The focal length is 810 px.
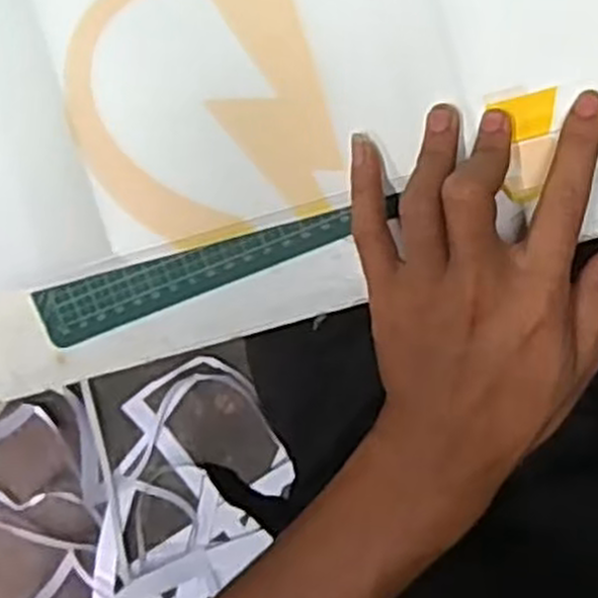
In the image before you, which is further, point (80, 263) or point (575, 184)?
point (80, 263)

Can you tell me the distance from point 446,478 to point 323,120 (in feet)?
0.53

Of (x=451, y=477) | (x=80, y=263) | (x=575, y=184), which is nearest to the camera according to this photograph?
(x=575, y=184)

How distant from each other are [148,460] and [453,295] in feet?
3.21

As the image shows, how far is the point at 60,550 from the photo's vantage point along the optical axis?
4.417 feet

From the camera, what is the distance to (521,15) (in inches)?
12.28

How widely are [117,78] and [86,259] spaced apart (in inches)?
3.38

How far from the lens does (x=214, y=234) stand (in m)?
0.37

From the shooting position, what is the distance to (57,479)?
4.237 feet

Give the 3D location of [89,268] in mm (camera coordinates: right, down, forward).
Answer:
(-96, -16, 391)

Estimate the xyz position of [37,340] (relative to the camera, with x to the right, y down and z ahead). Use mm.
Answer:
(-126, 17, 421)

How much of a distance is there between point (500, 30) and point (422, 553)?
22.2 centimetres

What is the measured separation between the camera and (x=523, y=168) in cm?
32.8

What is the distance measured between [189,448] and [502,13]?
980 mm

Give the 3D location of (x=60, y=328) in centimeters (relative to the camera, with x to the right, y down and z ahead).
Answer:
(-11.4, 1.1, 41.4)

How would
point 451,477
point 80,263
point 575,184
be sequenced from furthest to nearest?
point 80,263 > point 451,477 > point 575,184

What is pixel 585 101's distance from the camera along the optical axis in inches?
12.14

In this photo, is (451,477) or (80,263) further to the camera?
(80,263)

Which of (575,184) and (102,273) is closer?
(575,184)

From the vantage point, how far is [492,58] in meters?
0.32

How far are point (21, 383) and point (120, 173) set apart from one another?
0.13 meters

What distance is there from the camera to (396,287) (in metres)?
0.34

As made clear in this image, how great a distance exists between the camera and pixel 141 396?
1211 millimetres
